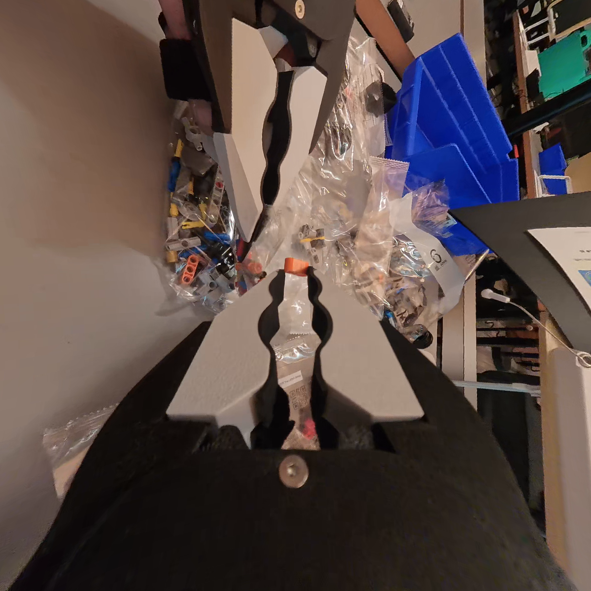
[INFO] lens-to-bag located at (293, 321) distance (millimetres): 251
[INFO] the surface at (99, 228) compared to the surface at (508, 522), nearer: surface at (508, 522)
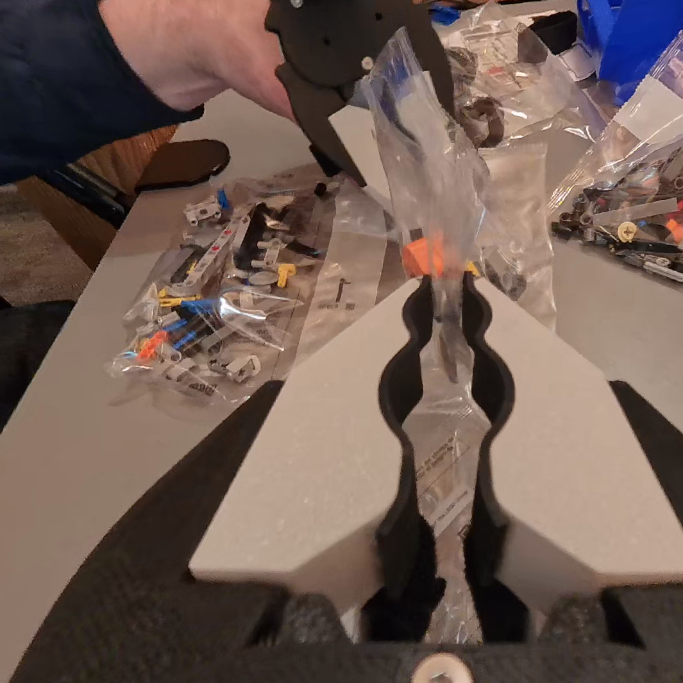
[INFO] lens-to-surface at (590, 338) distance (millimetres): 258
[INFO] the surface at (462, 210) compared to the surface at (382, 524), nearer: surface at (382, 524)
